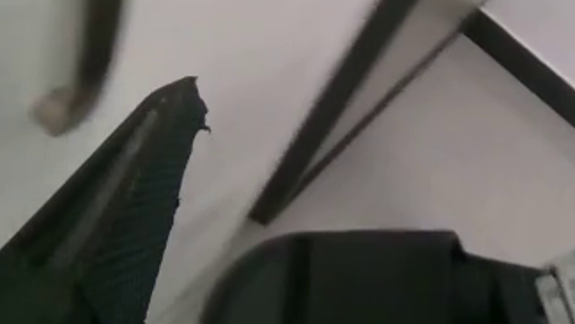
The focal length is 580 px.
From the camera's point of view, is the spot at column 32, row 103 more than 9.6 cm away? Yes.
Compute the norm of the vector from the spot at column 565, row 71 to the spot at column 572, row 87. 3.5 cm.
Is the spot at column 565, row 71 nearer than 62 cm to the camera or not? No.
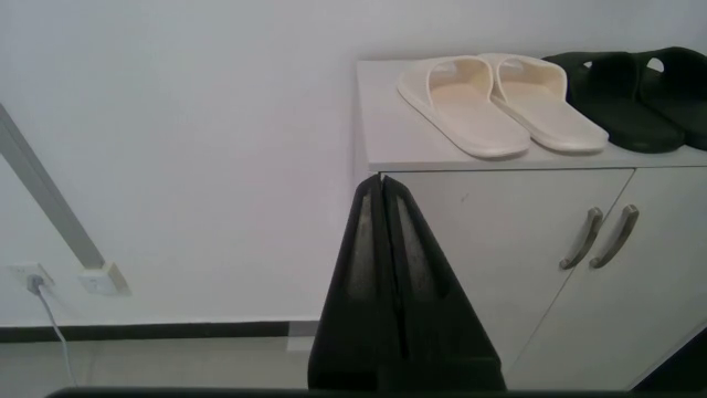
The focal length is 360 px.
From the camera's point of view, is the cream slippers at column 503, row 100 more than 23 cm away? Yes.
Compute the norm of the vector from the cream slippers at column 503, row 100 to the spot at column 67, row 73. 67.5 cm.
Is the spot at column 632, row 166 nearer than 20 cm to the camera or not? No.
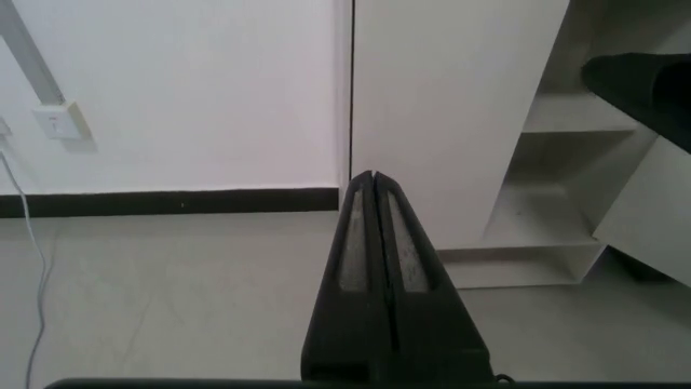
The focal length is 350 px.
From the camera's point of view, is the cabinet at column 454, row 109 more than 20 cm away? Yes.
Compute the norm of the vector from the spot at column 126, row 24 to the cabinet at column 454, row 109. 64.7 cm.
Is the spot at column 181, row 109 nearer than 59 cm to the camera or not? No.
